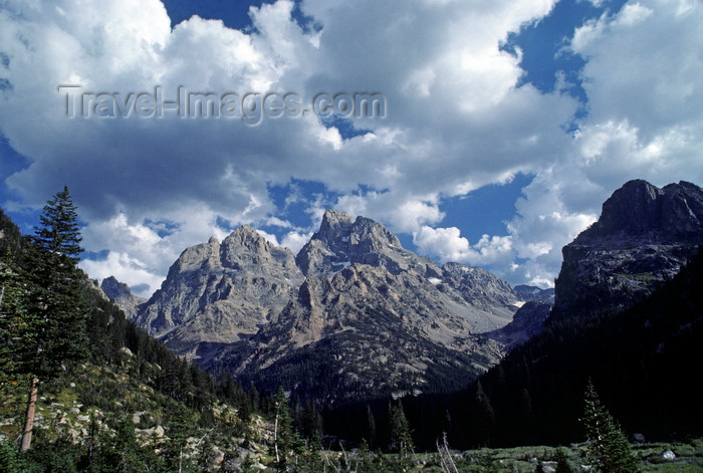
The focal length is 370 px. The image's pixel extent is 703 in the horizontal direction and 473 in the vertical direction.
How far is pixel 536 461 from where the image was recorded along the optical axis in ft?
220

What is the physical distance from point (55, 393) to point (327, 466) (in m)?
49.4

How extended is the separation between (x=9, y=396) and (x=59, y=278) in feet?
32.7

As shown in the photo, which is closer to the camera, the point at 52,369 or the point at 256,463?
the point at 52,369

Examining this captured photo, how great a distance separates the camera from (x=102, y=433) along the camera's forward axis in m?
49.5

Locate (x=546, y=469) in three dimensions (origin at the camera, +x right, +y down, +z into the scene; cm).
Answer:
(3056, 3645, 5731)

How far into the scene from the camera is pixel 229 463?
201 feet

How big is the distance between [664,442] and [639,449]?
1687 centimetres

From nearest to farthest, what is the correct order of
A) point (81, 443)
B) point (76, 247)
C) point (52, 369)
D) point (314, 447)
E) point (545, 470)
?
1. point (52, 369)
2. point (76, 247)
3. point (81, 443)
4. point (545, 470)
5. point (314, 447)

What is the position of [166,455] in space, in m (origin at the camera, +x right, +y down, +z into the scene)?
(-25.11, 29.67, 49.66)

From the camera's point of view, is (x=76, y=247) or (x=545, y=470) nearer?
(x=76, y=247)

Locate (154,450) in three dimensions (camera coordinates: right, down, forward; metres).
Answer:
(-27.60, 29.92, 51.25)

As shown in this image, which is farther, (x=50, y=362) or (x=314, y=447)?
(x=314, y=447)

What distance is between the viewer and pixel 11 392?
2691cm

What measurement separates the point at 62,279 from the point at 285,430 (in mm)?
32340

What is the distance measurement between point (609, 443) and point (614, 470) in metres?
2.62

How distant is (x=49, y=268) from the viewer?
33094mm

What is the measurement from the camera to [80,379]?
239 ft

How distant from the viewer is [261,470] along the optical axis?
58.8 metres

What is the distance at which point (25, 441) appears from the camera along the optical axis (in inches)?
1121

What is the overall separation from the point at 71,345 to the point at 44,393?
128ft

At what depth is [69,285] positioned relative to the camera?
111ft

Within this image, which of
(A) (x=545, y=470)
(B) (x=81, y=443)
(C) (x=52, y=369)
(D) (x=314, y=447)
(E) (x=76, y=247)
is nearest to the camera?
(C) (x=52, y=369)
